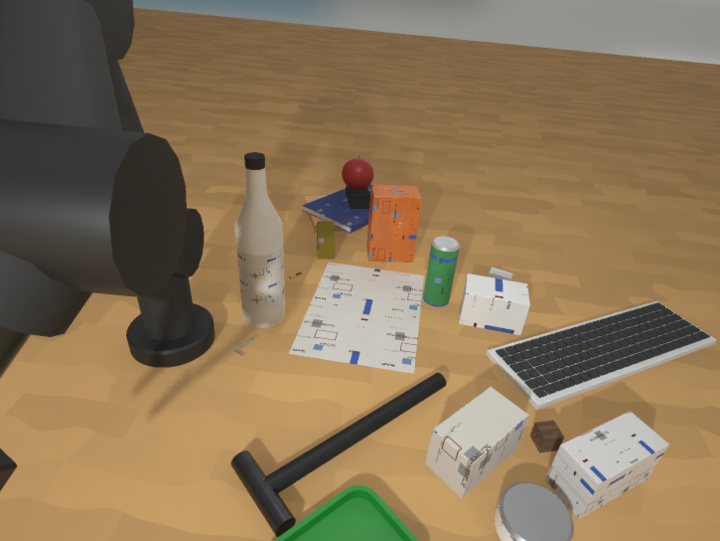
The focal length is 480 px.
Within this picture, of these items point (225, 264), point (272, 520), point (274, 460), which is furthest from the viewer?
point (225, 264)

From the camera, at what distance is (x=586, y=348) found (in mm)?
828

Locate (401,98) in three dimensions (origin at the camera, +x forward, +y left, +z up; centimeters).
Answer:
(235.8, -20.7, 84.7)

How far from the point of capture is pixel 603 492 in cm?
56.9

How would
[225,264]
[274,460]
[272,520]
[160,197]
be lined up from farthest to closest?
[225,264] → [274,460] → [272,520] → [160,197]

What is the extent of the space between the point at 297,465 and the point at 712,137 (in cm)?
243.7

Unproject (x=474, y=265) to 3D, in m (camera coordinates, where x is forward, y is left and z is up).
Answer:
(1.075, -0.259, 0.012)

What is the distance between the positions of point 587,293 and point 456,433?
1.864 ft

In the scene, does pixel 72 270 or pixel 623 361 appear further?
pixel 623 361

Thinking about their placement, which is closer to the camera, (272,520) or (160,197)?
(160,197)

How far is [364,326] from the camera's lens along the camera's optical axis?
869 millimetres

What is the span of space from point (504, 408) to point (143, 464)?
472 mm

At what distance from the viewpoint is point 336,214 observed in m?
1.17

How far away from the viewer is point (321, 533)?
55.0 centimetres

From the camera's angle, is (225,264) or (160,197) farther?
(225,264)

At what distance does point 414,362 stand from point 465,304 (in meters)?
0.15

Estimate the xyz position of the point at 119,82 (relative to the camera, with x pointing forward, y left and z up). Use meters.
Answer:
(0.510, 0.253, 0.198)

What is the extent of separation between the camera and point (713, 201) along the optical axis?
58.68 inches

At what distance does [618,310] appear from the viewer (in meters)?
0.96

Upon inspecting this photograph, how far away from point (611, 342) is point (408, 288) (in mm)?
386

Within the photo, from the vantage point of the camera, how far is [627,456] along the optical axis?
575 mm

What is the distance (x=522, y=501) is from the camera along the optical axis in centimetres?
56.1

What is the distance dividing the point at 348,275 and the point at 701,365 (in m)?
0.67
